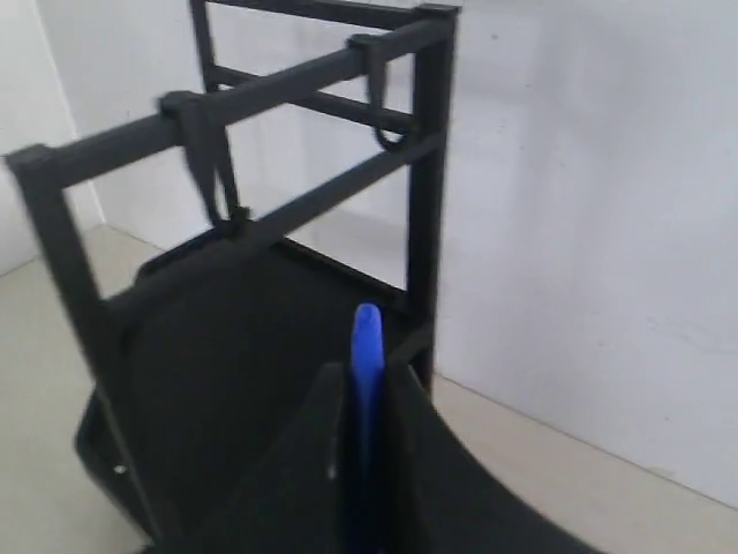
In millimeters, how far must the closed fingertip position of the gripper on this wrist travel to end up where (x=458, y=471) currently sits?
44

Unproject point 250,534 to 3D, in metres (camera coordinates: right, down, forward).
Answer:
(-0.012, 0.030, 0.061)

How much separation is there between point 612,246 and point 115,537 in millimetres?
458

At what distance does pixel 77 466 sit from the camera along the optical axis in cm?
53.6

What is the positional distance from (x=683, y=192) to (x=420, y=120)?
0.183 m

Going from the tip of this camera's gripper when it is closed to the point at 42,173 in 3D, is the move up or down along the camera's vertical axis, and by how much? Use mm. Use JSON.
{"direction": "up", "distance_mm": 55}

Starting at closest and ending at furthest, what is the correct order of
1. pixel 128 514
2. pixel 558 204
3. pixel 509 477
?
pixel 128 514
pixel 558 204
pixel 509 477

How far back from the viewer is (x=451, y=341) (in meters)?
0.566

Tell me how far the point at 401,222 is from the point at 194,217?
1.105 ft

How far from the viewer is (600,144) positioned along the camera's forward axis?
38.0 cm

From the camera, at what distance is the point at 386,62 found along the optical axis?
25.4cm

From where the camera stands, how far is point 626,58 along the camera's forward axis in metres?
0.344

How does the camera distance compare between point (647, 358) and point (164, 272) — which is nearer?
point (164, 272)

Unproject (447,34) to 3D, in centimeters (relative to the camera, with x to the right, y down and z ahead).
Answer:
(4.0, -10.9, 28.5)

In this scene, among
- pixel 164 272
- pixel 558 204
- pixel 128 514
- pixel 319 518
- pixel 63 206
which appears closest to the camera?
pixel 319 518

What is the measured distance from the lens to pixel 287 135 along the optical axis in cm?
54.3

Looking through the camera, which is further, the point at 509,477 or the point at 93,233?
the point at 93,233

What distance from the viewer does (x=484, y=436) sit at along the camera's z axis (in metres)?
0.538

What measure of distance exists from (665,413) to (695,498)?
0.269ft

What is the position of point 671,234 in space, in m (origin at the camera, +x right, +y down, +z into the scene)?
(0.203, -0.012, 0.382)

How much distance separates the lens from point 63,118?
31.91 inches

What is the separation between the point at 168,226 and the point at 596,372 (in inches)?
22.67

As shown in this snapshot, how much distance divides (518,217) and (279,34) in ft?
0.842

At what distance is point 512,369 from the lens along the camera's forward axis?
53.7 cm

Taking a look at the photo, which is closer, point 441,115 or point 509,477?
point 441,115

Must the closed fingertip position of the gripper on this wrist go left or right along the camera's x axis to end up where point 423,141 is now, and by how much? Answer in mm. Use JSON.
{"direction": "right", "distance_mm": 31}

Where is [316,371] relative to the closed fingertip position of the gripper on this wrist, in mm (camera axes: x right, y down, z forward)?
(-33, 45, 252)
